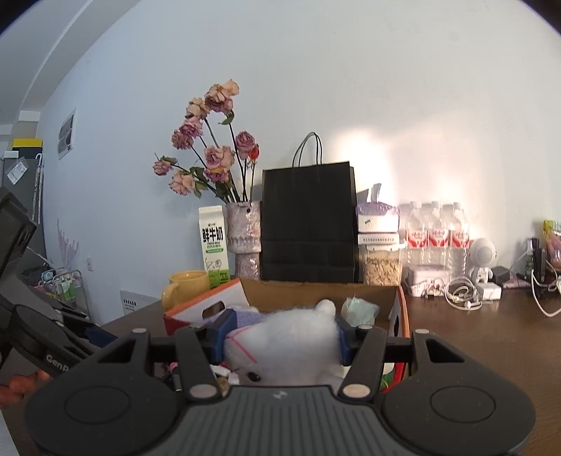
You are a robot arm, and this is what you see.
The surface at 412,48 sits 21.4 inches from the camera.
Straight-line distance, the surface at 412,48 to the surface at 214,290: 35.0 inches.
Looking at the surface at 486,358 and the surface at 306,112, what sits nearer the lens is the surface at 486,358.
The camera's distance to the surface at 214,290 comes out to 18.5 inches.
